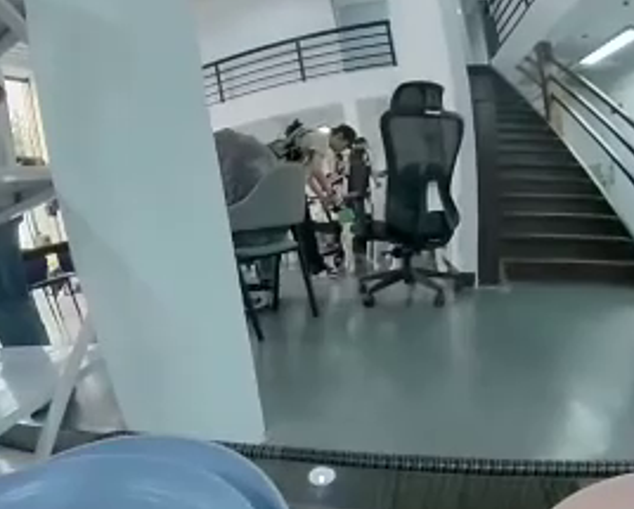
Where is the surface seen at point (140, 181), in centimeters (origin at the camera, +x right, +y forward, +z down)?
(-28.3, 56.7, -13.4)

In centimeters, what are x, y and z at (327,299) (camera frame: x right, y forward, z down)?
(7.0, 227.0, 27.6)

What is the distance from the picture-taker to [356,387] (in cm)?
111.1

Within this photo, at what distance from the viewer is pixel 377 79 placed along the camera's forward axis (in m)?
5.829

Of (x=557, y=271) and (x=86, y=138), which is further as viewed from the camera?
(x=557, y=271)

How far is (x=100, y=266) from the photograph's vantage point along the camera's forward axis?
0.553m

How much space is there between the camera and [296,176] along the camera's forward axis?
5.634 ft

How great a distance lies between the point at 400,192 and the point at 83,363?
1.708 metres

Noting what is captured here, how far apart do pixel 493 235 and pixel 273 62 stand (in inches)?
206.80

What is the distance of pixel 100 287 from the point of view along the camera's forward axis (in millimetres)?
558

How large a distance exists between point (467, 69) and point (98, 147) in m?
2.267

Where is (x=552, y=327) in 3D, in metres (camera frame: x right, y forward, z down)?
(1.075, 1.509, 0.264)

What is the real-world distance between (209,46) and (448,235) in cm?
614.1

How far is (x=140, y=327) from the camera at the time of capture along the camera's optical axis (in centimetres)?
56.2

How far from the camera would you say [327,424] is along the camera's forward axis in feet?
2.927

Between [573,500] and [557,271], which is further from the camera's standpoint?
[557,271]

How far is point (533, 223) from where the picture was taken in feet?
8.698

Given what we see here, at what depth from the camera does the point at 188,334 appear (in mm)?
612

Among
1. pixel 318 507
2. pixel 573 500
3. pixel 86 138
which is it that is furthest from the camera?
pixel 86 138

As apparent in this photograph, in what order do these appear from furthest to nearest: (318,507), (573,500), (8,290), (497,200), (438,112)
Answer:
1. (497,200)
2. (438,112)
3. (8,290)
4. (318,507)
5. (573,500)

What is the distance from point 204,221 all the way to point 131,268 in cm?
18.5

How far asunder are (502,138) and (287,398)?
369.4 cm

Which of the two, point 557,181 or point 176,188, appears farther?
point 557,181
